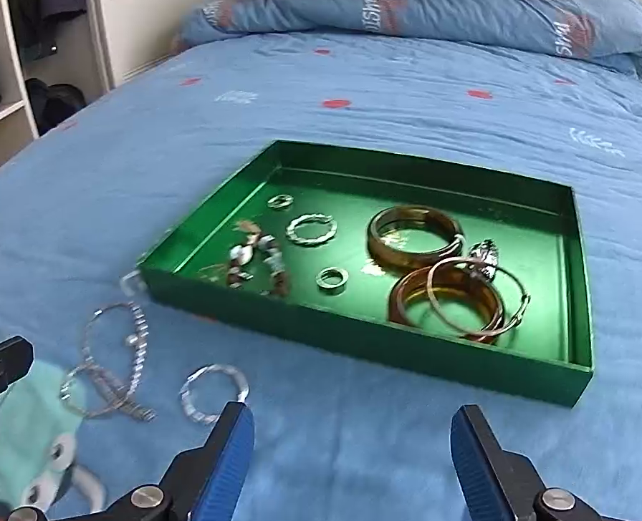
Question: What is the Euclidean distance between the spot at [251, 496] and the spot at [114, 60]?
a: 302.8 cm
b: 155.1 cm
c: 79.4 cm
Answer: b

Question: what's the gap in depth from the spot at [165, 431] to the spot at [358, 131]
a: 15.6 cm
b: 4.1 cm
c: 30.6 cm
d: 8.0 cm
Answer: c

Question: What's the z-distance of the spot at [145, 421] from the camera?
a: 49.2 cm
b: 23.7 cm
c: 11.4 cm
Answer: b

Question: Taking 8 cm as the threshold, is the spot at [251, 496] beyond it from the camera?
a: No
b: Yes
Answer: b

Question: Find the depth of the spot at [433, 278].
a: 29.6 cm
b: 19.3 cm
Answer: a

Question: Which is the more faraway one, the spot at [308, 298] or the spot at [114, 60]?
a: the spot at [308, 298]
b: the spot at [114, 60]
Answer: b

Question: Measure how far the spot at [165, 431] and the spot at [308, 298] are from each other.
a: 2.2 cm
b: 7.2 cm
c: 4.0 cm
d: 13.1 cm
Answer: d

